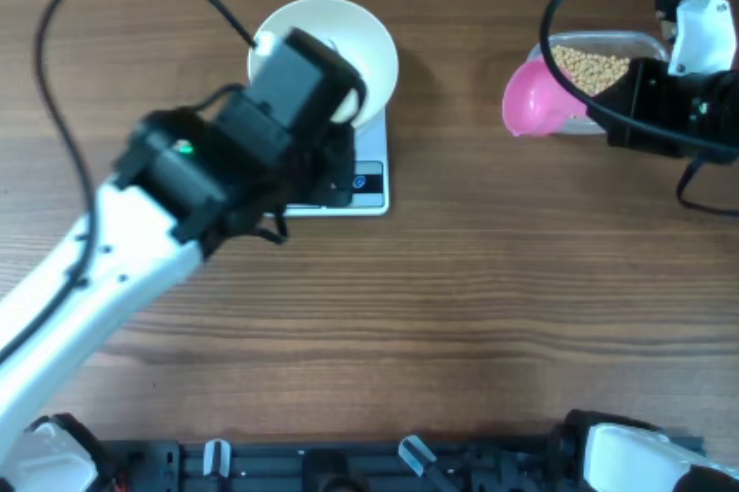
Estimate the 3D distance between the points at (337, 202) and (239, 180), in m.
0.176
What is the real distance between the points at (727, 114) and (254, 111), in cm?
31.5
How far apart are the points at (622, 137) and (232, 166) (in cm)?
30.7
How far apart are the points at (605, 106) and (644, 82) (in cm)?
9.5
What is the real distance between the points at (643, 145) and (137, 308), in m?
0.386
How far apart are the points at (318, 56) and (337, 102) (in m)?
0.041
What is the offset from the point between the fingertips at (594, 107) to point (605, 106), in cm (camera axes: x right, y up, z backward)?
0.3, 0.0, 1.4
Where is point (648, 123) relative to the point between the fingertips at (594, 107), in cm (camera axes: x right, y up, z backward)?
0.0, -2.1, 10.2
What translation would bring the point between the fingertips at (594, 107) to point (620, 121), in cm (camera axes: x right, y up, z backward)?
-2.0, -2.0, 10.1
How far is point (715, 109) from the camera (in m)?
0.533
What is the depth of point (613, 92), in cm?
65.1
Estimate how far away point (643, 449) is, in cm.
58.9
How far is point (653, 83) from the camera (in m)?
0.579
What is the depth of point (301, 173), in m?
0.566
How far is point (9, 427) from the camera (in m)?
0.410
